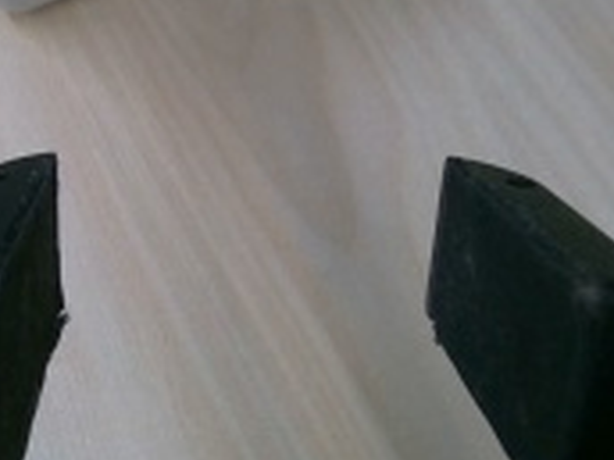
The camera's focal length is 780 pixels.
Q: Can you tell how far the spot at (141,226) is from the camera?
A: Estimated at 20.7 centimeters.
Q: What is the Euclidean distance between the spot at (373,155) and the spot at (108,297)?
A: My estimate is 8.0 centimeters.
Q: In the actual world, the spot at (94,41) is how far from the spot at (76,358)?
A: It comes to 8.9 centimeters.
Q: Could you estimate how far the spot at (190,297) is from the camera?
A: 20.5 centimeters, roughly.
